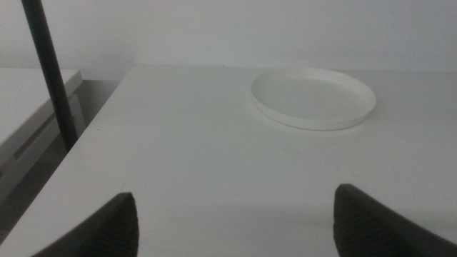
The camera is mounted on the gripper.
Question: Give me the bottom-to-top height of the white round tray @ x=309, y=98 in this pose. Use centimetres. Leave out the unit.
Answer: 2.0

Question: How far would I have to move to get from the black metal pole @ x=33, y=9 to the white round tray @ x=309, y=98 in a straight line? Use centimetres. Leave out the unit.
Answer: 37.9

